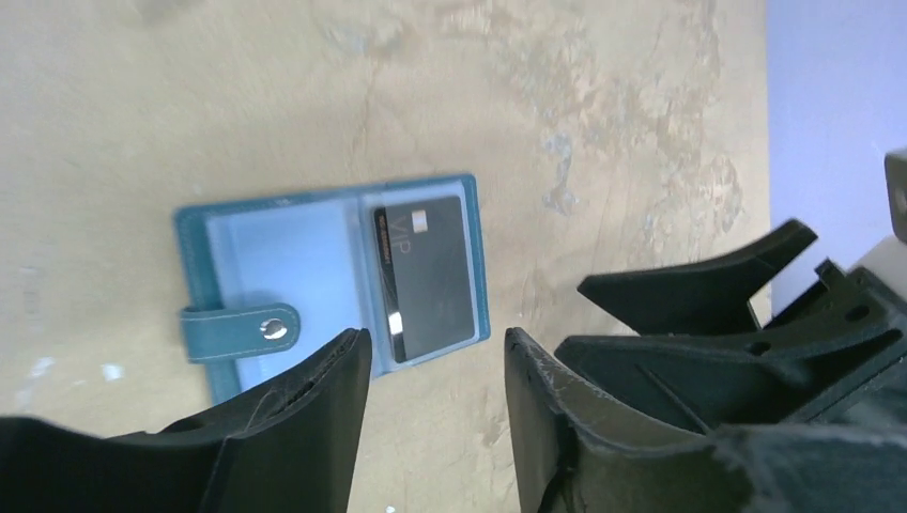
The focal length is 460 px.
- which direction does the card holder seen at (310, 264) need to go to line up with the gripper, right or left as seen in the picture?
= right
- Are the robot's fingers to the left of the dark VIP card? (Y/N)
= N
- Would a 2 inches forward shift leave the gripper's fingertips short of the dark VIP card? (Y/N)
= Y
